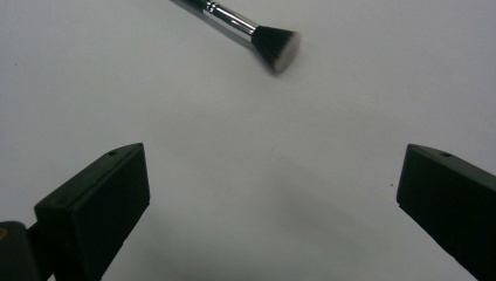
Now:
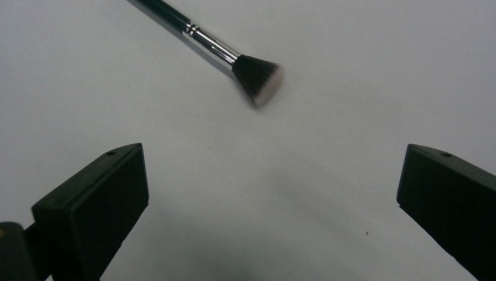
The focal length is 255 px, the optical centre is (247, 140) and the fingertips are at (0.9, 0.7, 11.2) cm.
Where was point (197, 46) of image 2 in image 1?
[217, 22]
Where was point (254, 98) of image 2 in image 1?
[274, 63]
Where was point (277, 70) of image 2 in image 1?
[295, 35]
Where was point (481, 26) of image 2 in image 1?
out of view
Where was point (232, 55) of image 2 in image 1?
[251, 26]
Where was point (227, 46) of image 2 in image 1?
[246, 18]
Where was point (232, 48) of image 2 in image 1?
[250, 22]
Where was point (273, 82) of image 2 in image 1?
[292, 45]
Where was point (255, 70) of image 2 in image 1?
[274, 36]
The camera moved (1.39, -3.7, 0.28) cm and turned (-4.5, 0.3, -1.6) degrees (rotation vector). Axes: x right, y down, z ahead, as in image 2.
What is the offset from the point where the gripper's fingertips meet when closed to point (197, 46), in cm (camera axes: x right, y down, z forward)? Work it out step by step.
Same point in image 1: (217, 22)
Lens distortion: small
Without the rotation = (217, 22) rotated by (4.5, -0.3, 1.6) degrees = (218, -4)
Disparity in y = -4 - 46 = -50 px
Pixels from centre = -4 - 140 = -144 px
Depth = (focal length * move down - pixels from centre * move ahead) / disparity = (255 * (-3.7) - (-144) * 0.28) / (-50) = (-943.5 - (-40.32)) / (-50) = -903.18 / (-50) = 18.1 cm
Right of the camera = (x - centre x) * depth / focal length = (197 - 247) * 18.1 / 255 = -3.5 cm
Down from the camera = (y - centre y) * depth / focal length = (46 - 140) * 18.1 / 255 = -6.7 cm
From the fingertips = (right, down, depth) - fingertips = (-3.5, -6.7, 18.1) - (0.9, 0.7, 11.2) = (-4.4, -7.4, 6.9) cm
Would the fingertips close on that exact spot? no
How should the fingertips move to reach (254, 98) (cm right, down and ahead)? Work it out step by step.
Same point in image 1: (274, 63)
Lens distortion: small
Without the rotation = (274, 63) rotated by (4.5, -0.3, 1.6) degrees = (276, 41)
Disparity in y = 41 - 98 = -57 px
Pixels from centre = 41 - 140 = -99 px
Depth = (focal length * move down - pixels from centre * move ahead) / disparity = (255 * (-3.7) - (-99) * 0.28) / (-57) = (-943.5 - (-27.72)) / (-57) = -915.78 / (-57) = 16.1 cm
Right of the camera = (x - centre x) * depth / focal length = (254 - 247) * 16.1 / 255 = 0.4 cm
Down from the camera = (y - centre y) * depth / focal length = (98 - 140) * 16.1 / 255 = -2.7 cm
From the fingertips = (right, down, depth) - fingertips = (0.4, -2.7, 16.1) - (0.9, 0.7, 11.2) = (-0.5, -3.4, 4.9) cm
Would the fingertips close on that exact spot? no
